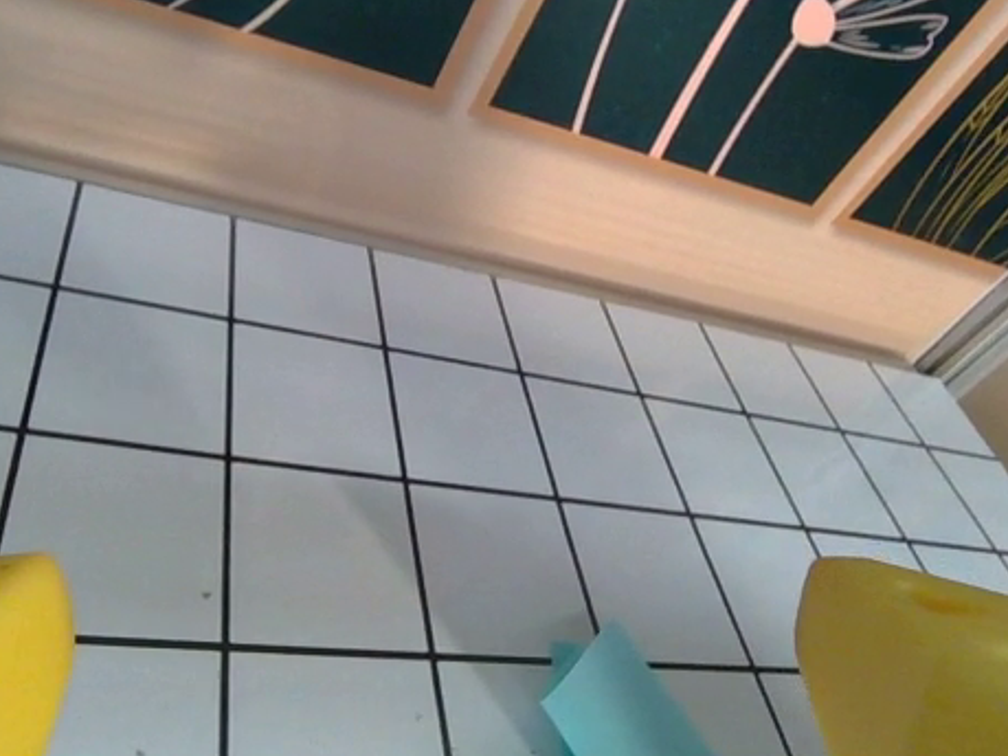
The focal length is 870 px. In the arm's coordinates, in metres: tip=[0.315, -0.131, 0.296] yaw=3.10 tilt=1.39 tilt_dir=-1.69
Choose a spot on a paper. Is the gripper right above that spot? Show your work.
Paper: pixel (635, 752)
Going straight down, the gripper lands: below the picture
Gap right in the picture ≈ 0.228 m
Gap up in the picture ≈ 0.135 m
Picture right, in the arm's axes = (cos(yaw), sin(yaw)) = (cos(3.10), sin(3.10)) = (-0.999, 0.042)
Picture up, in the arm's axes = (-sin(yaw), cos(yaw)) = (-0.042, -0.999)
Move = gap right · picture right + gap up · picture up = 0.228 · (-0.999, 0.042) + 0.135 · (-0.042, -0.999) = (-0.233, -0.125) m
Target = tip + move = (0.315, -0.131) + (-0.233, -0.125) = (0.082, -0.256) m
Length of the move = √((-0.233)² + (-0.125)²) = 0.264 m
Lined up (within 0.02 m)? 0.264 ≥ 0.02, so no
